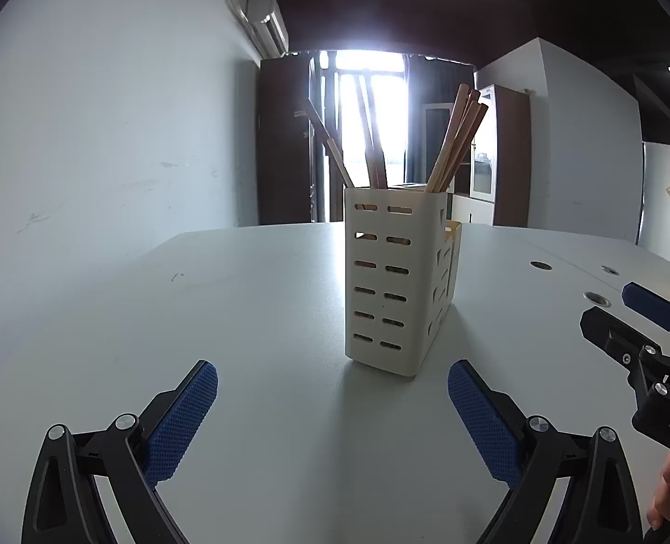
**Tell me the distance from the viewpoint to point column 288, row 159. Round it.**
214 cm

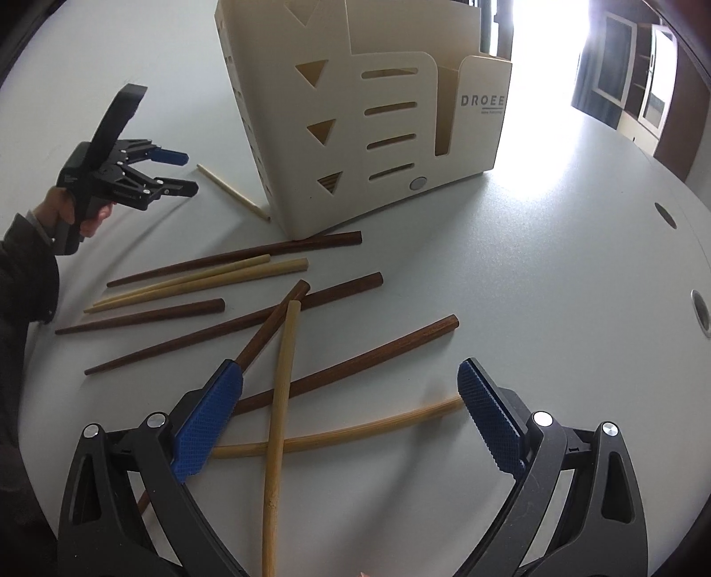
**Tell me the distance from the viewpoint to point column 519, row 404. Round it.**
8 cm

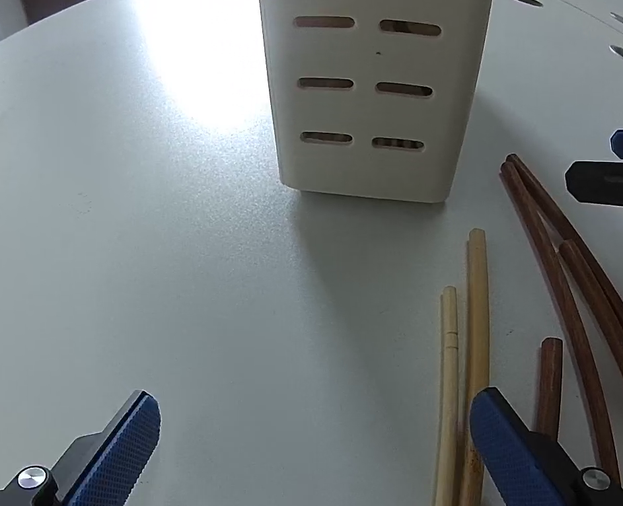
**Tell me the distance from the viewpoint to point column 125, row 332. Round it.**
15 cm

